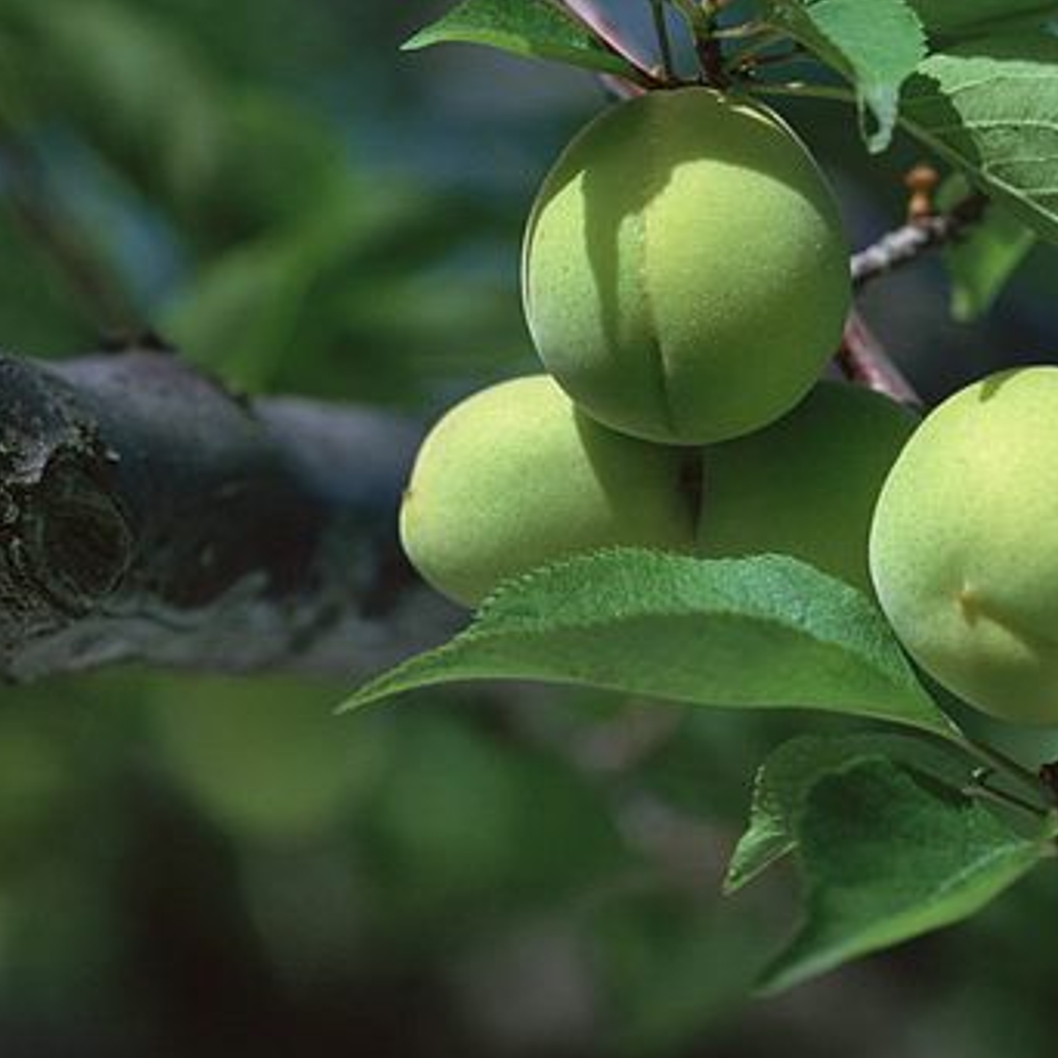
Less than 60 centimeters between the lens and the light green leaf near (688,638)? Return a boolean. True
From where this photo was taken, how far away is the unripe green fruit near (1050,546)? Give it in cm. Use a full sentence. Measured from the camera, the unripe green fruit near (1050,546) is 30.3 centimeters away.
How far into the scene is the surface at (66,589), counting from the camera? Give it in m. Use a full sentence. The distance between the lens and the surface at (66,589) is 0.353 meters.
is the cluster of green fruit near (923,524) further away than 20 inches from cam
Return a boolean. False
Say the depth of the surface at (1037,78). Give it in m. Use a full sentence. In this image, the depth of the surface at (1037,78) is roughly 0.325 meters.
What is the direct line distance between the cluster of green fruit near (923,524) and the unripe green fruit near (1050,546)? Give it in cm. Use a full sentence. The unripe green fruit near (1050,546) lies at a distance from the cluster of green fruit near (923,524) of about 1.3 centimeters.
